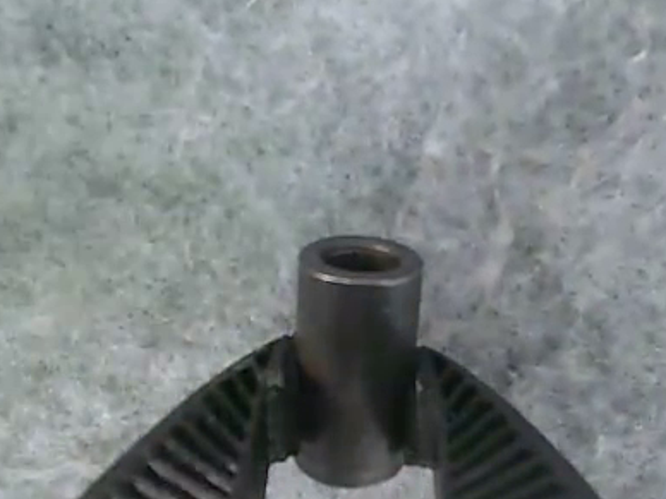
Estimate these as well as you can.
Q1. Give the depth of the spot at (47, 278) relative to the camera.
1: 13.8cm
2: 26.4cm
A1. 1: 13.8cm

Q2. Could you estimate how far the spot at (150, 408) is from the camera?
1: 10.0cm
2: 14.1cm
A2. 2: 14.1cm

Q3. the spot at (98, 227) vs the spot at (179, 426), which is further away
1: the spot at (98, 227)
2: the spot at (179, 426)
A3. 1: the spot at (98, 227)

